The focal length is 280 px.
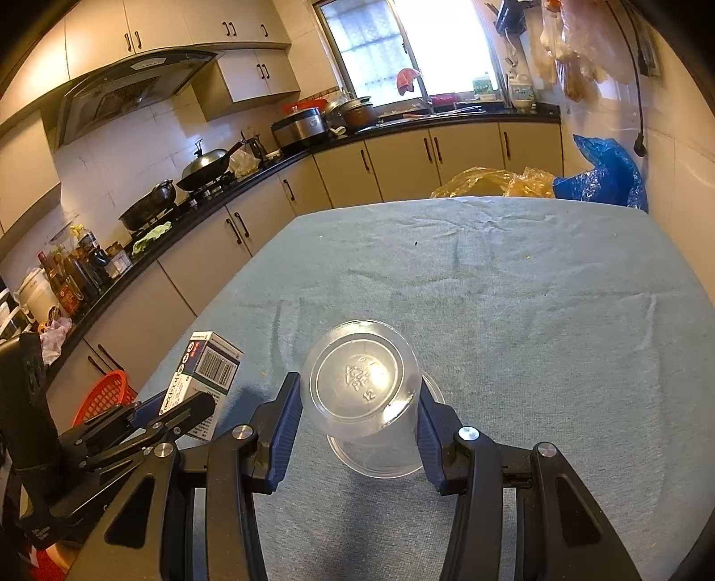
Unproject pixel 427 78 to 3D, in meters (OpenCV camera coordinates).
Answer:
(0.515, -1.565, 1.325)

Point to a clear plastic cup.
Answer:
(362,376)

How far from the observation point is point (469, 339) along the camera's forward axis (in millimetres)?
203

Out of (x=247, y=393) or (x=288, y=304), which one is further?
(x=288, y=304)

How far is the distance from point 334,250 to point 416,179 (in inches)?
48.06

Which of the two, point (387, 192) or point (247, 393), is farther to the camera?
point (387, 192)

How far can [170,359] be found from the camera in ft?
1.000

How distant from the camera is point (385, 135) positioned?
49.21 inches

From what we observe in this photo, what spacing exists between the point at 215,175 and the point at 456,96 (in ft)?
5.132

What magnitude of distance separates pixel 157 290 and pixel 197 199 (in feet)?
1.584

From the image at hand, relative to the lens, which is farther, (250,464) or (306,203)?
(306,203)

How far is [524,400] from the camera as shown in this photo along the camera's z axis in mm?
149

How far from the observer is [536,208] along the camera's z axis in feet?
1.048

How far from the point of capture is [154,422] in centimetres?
12.6

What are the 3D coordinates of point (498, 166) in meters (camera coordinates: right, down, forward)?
(0.741, -0.719, 1.104)

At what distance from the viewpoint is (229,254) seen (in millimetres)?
1068

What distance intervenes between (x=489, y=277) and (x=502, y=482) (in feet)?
0.759

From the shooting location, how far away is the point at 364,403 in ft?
0.343
